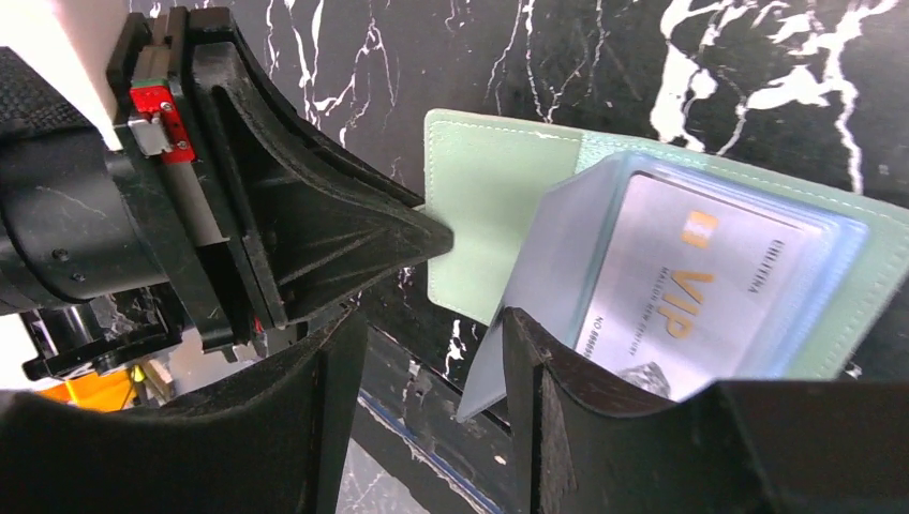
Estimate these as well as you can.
Estimate the camera's range to the silver VIP credit card at pixel 698,290. Give it in centimeters. Round it. Reply in plain English. That's 15 centimeters.
how far is the silver VIP credit card at pixel 698,290 off the gripper centerline, left or right in centimeters? Round it. Reply in plain English. About 9 centimeters right, I think.
